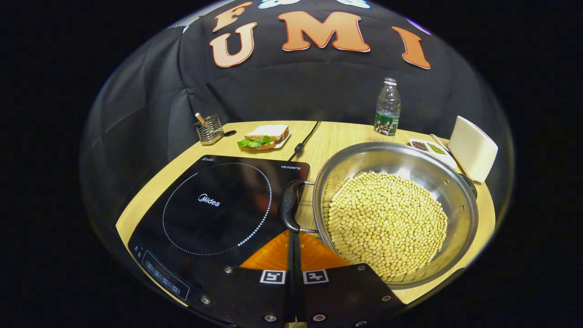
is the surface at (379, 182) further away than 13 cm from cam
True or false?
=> true
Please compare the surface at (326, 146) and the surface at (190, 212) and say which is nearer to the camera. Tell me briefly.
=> The surface at (190, 212) is in front.
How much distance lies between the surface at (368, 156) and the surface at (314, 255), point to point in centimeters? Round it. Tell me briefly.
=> Best guess: 23 cm.
